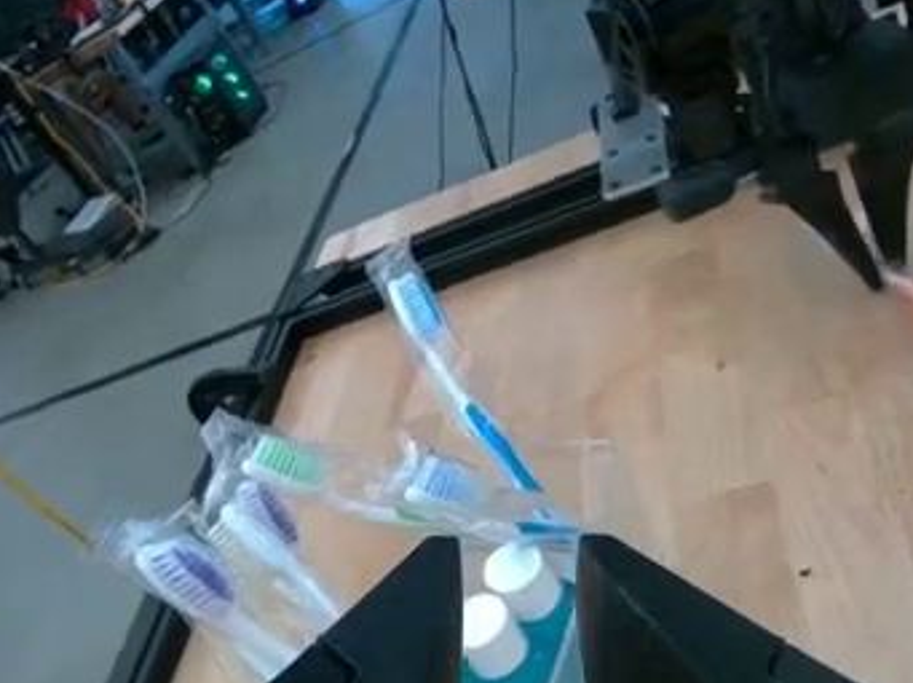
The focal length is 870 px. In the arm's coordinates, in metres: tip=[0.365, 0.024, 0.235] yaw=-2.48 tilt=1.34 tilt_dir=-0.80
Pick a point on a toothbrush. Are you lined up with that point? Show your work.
Toothbrush: pixel (178, 566)
Going straight down, the gripper lands: below the image
Error right in the image ≈ -0.135 m
Error up in the image ≈ 0.121 m
Image right, in the arm's axes = (cos(yaw), sin(yaw)) = (cos(-2.48), sin(-2.48)) = (-0.789, -0.614)
Image up, in the arm's axes = (-sin(yaw), cos(yaw)) = (0.614, -0.789)
Move = error right × image right + error up × image up = -0.135 × (-0.789, -0.614) + 0.121 × (0.614, -0.789) = (0.181, -0.013) m
New position = tip + move = (0.365, 0.024) + (0.181, -0.013) = (0.546, 0.011) m
Length of the move = √(0.181² + (-0.013)²) = 0.181 m
Lined up (within 0.02 m)? 0.181 ≥ 0.02, so no
